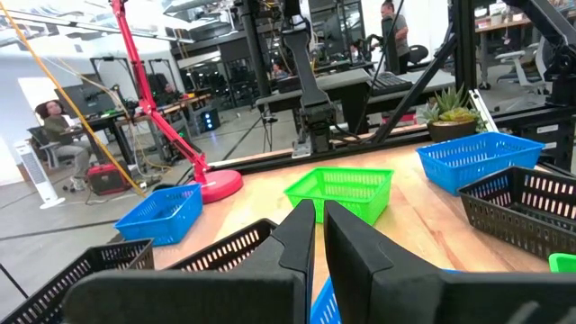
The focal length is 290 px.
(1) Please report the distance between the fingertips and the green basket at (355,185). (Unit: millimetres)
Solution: Around 416 mm.
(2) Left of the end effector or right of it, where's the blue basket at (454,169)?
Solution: Right.
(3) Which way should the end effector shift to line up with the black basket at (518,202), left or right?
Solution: Right.
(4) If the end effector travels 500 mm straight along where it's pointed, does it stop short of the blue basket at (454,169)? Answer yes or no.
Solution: No.
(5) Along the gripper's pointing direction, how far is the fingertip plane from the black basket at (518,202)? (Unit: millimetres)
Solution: Around 260 mm.
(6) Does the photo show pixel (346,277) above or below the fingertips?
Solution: Below.
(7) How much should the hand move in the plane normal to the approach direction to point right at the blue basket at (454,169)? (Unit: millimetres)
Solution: Right by 238 mm, down by 101 mm.
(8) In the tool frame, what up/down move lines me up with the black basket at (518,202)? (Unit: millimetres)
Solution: Down by 130 mm.
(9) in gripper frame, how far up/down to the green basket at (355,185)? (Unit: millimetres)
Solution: Down by 154 mm.
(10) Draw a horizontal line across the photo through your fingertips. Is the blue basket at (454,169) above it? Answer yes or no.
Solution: Yes.
